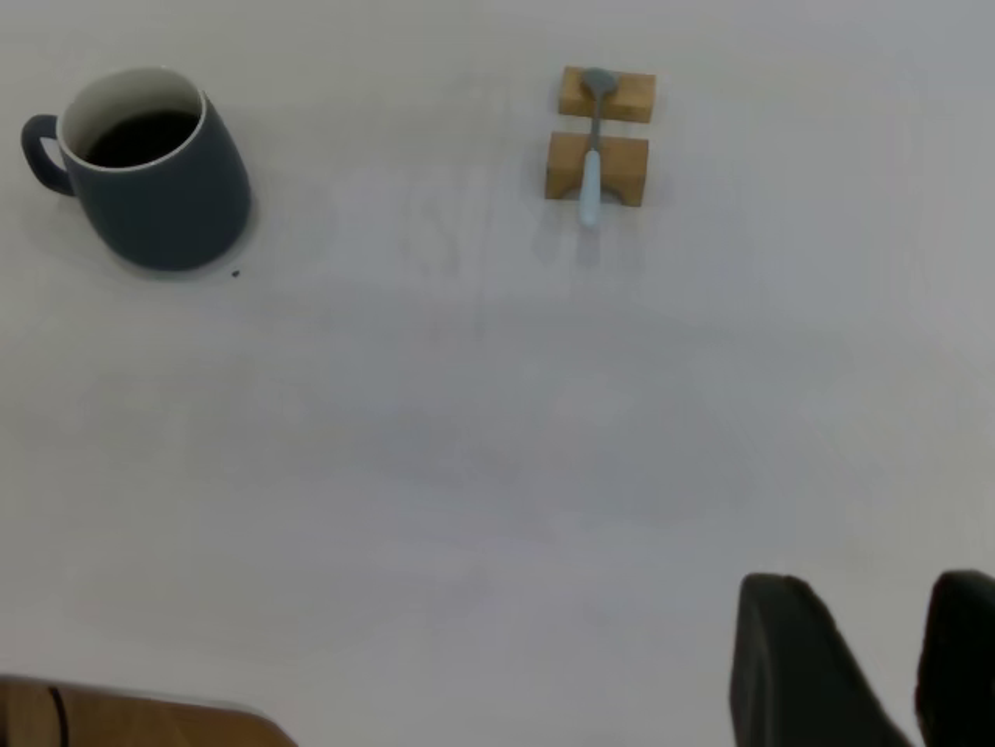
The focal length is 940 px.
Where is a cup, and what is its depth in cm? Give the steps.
Location: (164, 201)
Opposite edges: (84, 211), (226, 129)
Span in pixels = √((226 - 84)² + (211 - 129)²) = 164 px
True span ≈ 8.9 cm
Depth = focal length · true span / span in pixels = 940 · 8.9 / 164 = 51.0 cm
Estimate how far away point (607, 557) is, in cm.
47.3
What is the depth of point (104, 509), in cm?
48.7
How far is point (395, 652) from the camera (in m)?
0.450
